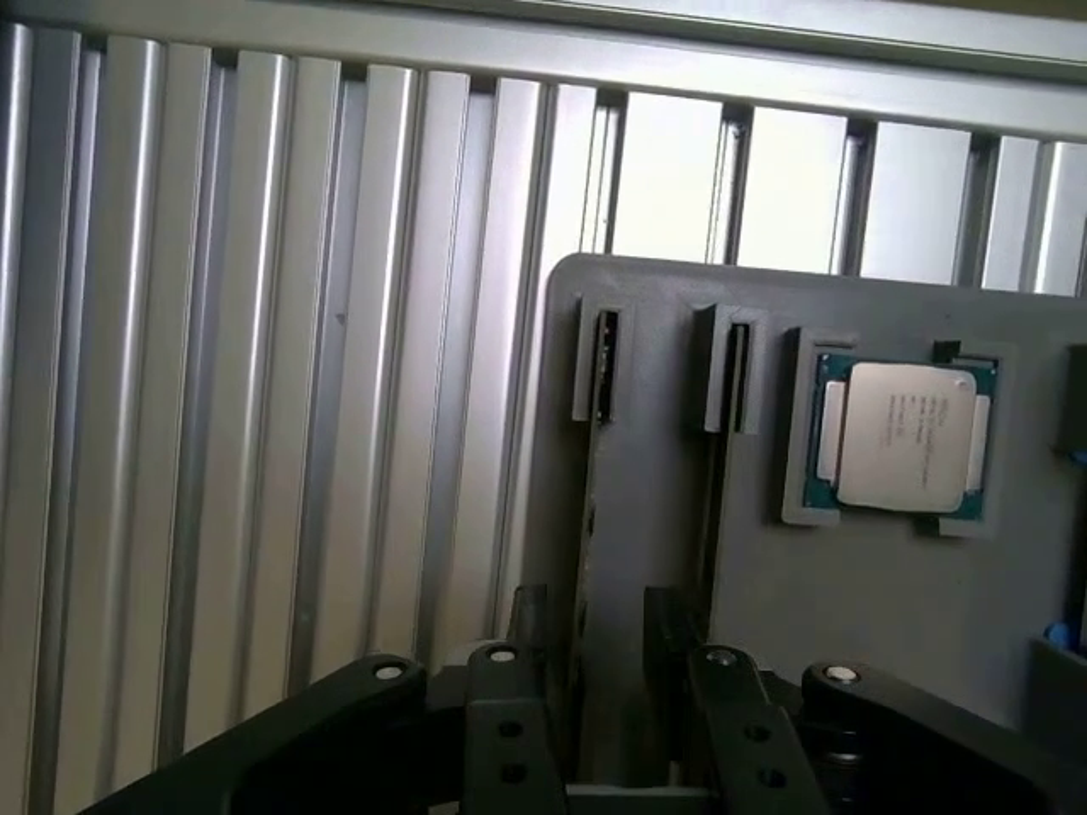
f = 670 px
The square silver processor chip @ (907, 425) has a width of 3.8 centimetres.
